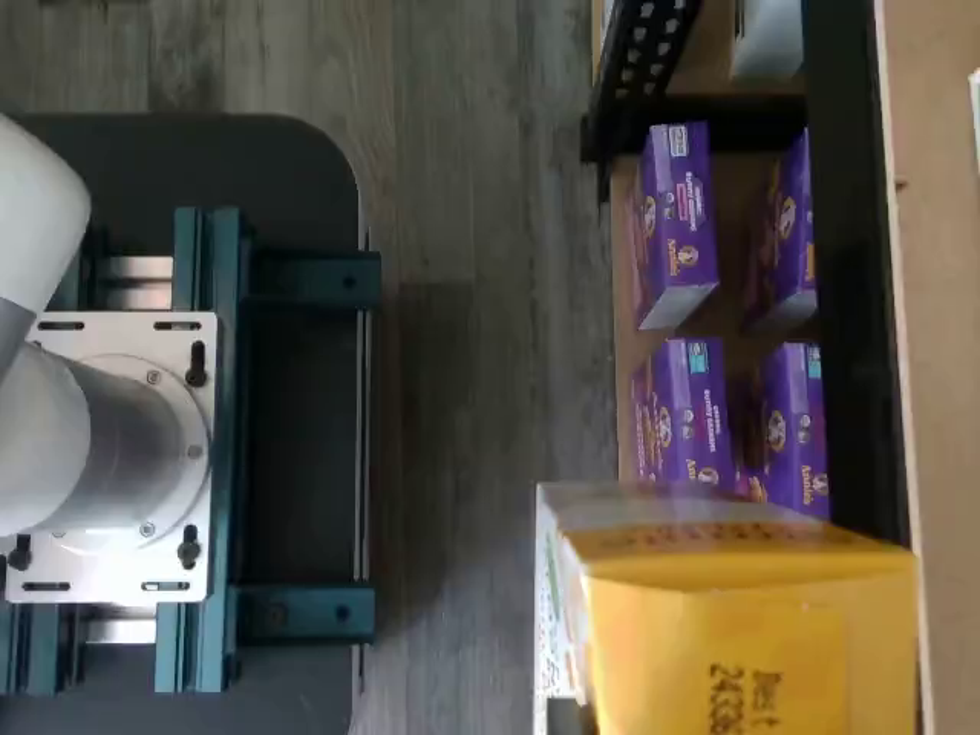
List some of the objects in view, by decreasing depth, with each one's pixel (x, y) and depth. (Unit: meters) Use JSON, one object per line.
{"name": "purple box", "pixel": [781, 267], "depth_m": 0.808}
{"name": "purple box", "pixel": [672, 227], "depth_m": 0.758}
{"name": "purple box", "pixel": [683, 432], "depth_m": 0.736}
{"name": "purple box", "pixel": [795, 447], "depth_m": 0.730}

